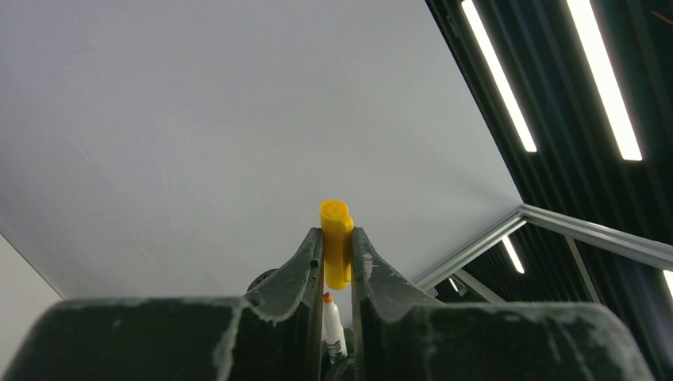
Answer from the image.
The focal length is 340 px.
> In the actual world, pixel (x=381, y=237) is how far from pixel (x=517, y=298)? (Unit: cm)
399.8cm.
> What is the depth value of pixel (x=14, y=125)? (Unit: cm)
63.4cm.
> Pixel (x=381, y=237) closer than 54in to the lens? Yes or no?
Yes.
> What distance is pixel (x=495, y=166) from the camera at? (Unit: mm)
835mm.
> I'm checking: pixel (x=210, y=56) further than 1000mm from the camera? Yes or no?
No.
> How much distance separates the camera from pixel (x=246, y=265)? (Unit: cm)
76.3cm.
